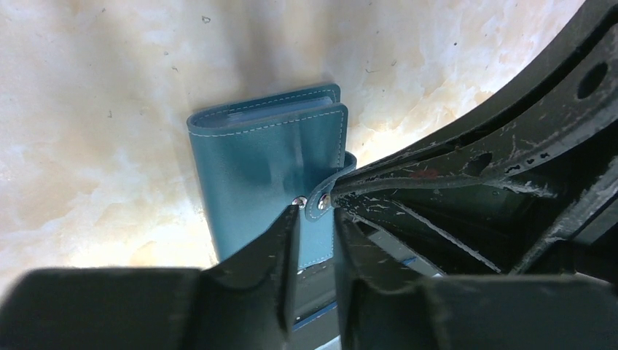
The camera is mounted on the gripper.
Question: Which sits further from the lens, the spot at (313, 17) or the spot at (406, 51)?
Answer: the spot at (406, 51)

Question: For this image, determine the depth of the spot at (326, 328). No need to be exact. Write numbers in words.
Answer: eleven inches

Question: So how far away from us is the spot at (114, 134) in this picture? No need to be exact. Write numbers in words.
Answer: five inches

